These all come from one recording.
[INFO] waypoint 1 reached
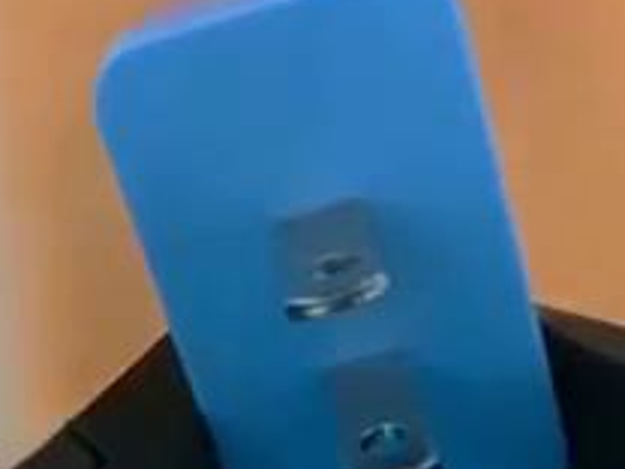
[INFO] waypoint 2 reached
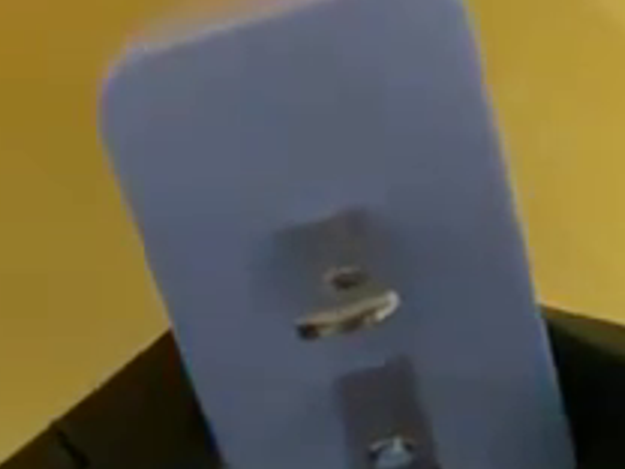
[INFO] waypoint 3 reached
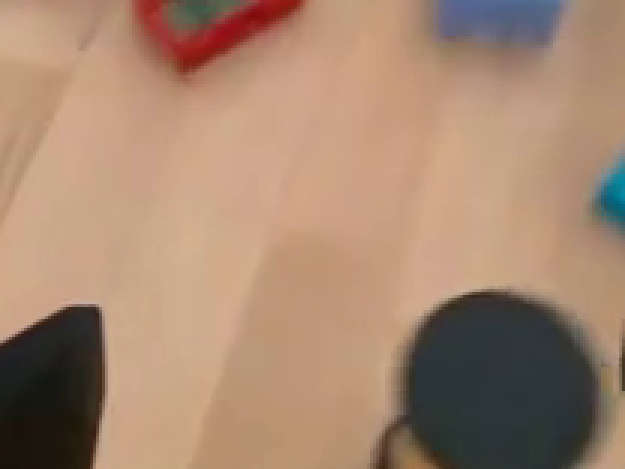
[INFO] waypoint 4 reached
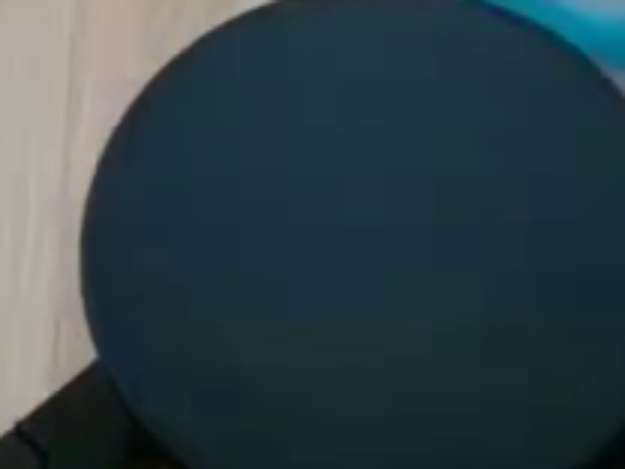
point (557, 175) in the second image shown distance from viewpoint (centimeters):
15.5
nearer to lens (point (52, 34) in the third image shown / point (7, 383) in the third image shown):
point (7, 383) in the third image shown
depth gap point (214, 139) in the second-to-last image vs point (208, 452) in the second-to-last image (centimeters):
5.0
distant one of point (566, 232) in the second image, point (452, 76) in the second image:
point (566, 232) in the second image
